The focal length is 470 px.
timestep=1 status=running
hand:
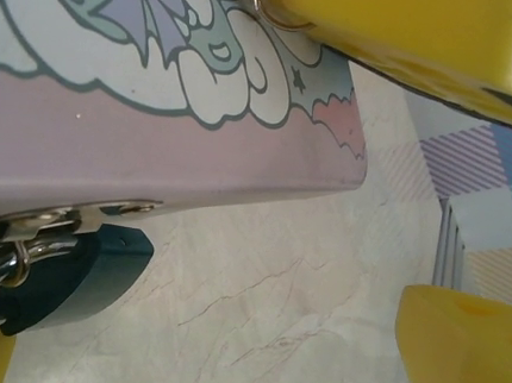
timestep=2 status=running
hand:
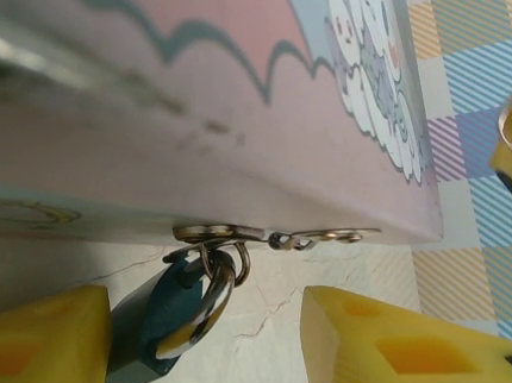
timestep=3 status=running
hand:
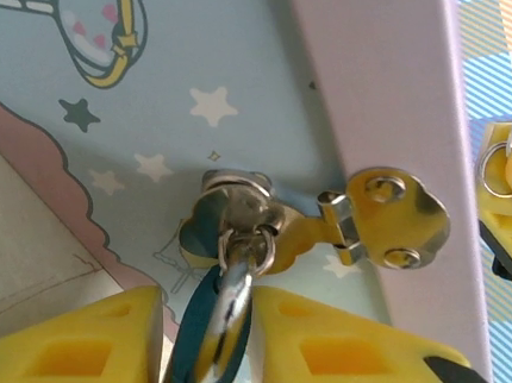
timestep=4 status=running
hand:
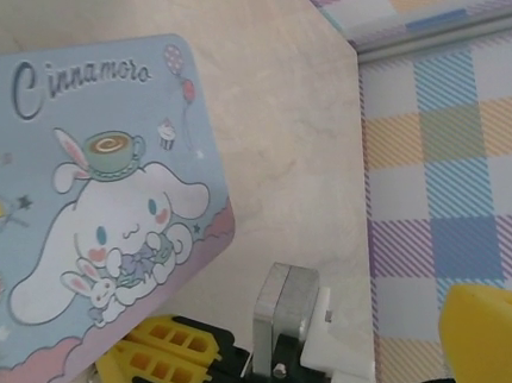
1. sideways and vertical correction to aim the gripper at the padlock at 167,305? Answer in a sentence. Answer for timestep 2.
The sideways and vertical offset from the gripper's axis to the padlock at 167,305 is 7 mm to the left and 6 mm up.
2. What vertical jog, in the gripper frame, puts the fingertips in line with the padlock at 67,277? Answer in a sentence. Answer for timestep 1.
To bring the jaws onto the padlock at 67,277 vertically in the wrist view, the gripper should travel 14 mm up.
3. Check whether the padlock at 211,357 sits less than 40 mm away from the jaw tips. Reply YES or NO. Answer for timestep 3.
YES
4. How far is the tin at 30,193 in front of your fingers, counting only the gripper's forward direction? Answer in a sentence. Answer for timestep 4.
Along the gripper's pointing direction, the tin at 30,193 lies ahead of the fingertips by 82 mm.
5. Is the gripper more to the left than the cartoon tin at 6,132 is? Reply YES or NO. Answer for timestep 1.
NO
